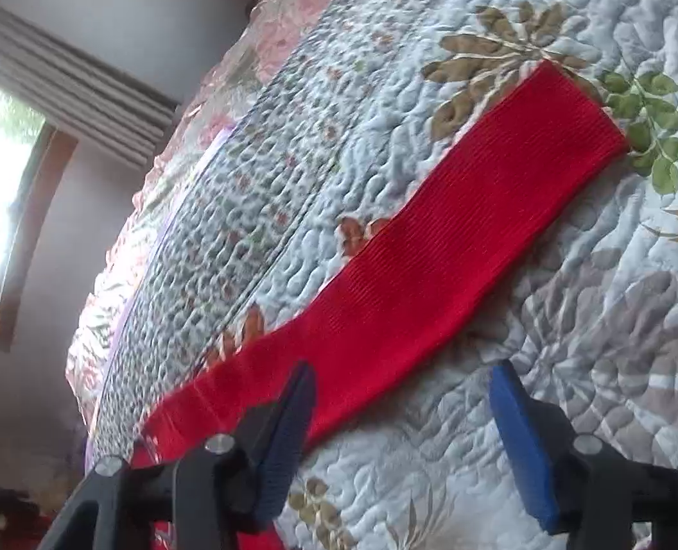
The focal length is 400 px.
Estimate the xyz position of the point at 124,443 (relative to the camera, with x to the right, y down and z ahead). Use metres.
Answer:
(-0.358, 0.266, 0.528)

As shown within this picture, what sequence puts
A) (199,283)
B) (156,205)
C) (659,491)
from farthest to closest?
(156,205), (199,283), (659,491)

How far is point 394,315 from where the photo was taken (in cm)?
29.5

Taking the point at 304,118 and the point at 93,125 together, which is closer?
the point at 304,118

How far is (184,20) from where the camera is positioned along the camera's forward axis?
1.415 meters

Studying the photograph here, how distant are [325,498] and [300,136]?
343 mm

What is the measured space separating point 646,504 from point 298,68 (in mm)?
461

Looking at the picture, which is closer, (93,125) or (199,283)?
(199,283)

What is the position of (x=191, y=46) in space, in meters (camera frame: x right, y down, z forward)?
(-0.725, -1.033, 1.506)

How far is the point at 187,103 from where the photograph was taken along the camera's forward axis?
1.653 metres

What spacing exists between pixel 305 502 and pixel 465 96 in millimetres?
365

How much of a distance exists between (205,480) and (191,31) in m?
1.927

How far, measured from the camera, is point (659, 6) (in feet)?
0.508

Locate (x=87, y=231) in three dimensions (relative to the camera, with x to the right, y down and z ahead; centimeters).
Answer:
(-131.2, -21.5, 172.6)

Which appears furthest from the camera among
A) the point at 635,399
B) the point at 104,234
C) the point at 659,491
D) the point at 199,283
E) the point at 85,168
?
the point at 104,234

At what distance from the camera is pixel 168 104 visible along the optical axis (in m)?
1.543

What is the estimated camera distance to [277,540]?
321 mm

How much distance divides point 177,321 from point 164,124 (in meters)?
1.489

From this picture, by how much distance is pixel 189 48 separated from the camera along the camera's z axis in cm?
150.8

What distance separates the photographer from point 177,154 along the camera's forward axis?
3.905 ft

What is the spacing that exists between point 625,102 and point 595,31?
6.2cm

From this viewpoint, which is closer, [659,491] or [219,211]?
[659,491]

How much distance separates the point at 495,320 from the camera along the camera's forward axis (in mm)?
255
